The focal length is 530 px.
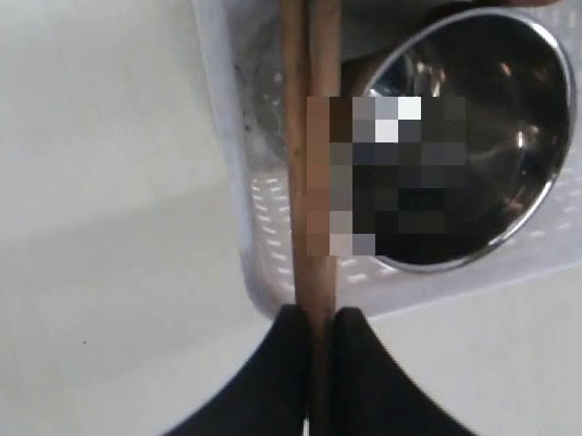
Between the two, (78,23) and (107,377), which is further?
(107,377)

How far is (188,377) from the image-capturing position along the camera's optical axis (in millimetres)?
237

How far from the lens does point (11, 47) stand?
0.168 meters

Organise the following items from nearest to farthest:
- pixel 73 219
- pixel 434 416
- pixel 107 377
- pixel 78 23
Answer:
pixel 434 416, pixel 78 23, pixel 73 219, pixel 107 377

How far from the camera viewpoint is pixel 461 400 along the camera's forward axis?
295 millimetres

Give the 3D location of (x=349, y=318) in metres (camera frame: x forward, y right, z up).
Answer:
(0.108, 0.012, -0.020)

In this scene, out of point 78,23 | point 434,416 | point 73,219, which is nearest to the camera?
point 434,416

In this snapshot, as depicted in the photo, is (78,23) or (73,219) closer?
(78,23)

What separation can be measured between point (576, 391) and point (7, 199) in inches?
12.58

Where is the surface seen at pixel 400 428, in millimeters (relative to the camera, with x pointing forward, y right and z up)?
(70, 14, -28)

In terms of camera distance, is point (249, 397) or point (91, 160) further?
point (91, 160)

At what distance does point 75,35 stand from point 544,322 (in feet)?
0.860

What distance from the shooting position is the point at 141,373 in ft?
0.752

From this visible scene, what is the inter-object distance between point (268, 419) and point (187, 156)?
13.8 cm

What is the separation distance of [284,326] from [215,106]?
0.351 feet

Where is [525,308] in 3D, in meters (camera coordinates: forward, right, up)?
(0.281, 0.124, -0.047)

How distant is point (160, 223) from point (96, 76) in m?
0.057

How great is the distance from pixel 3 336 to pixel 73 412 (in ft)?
0.150

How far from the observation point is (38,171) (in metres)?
0.185

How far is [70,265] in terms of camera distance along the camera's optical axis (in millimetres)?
201

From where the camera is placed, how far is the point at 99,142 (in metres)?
0.186

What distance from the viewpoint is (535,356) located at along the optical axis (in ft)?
0.978

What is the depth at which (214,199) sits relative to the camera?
207 millimetres
